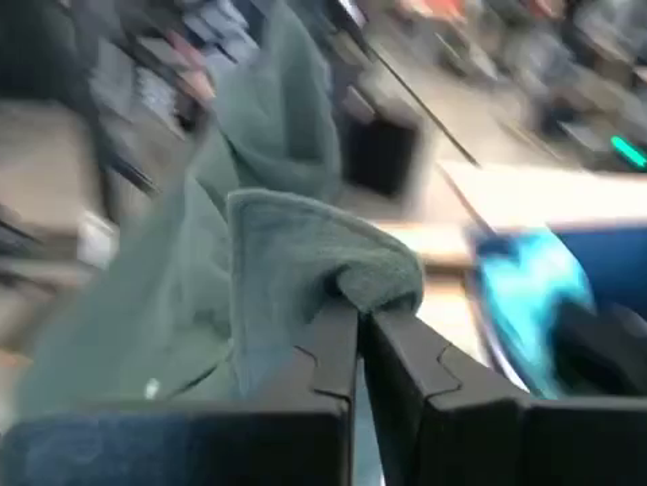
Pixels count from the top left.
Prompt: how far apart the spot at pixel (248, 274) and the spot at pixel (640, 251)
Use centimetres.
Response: Roughly 63 cm

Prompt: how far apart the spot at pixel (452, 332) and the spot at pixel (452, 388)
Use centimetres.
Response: Roughly 73 cm

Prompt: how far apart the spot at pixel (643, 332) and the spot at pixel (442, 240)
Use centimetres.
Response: Roughly 53 cm

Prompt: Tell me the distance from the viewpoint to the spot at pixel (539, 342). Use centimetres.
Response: Roughly 45 cm

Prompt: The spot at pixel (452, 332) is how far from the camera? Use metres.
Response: Roughly 0.75 m

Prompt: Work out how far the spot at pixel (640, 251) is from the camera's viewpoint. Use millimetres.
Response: Roughly 579 mm

